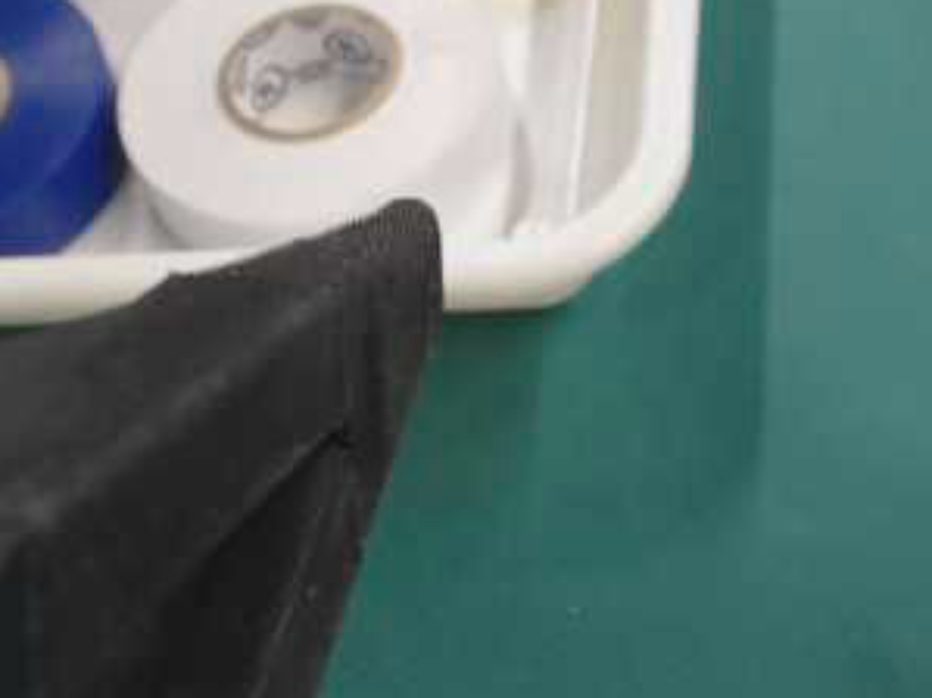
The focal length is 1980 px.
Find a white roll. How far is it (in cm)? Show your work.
Position in the image: (322, 82)
Edge pixels: (119, 97), (505, 84)
Span in pixels = √((505 - 119)² + (97 - 84)²) = 386 px
True span ≈ 7.6 cm
Depth = focal length · true span / span in pixels = 1980 · 7.6 / 386 = 39.0 cm
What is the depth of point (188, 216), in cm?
37.0
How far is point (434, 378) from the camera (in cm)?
36.1
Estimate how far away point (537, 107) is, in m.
0.403
